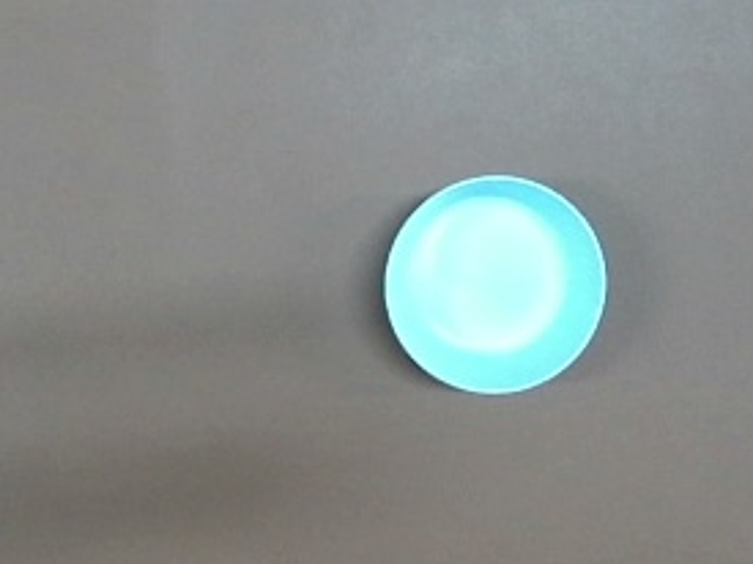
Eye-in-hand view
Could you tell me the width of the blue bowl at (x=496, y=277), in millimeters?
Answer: 121 millimeters
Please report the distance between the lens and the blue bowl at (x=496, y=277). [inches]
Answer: 24.2 inches
